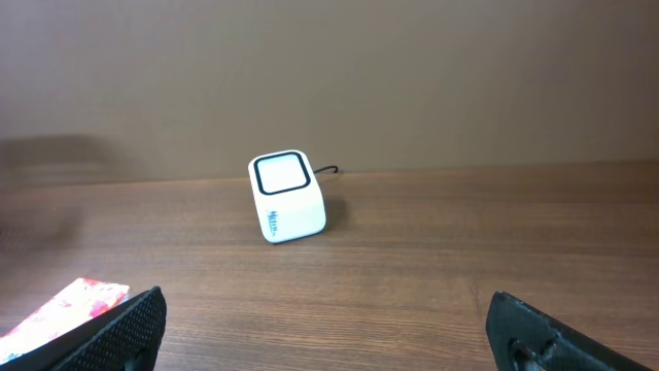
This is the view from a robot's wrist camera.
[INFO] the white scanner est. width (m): 0.086
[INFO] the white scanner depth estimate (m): 0.462
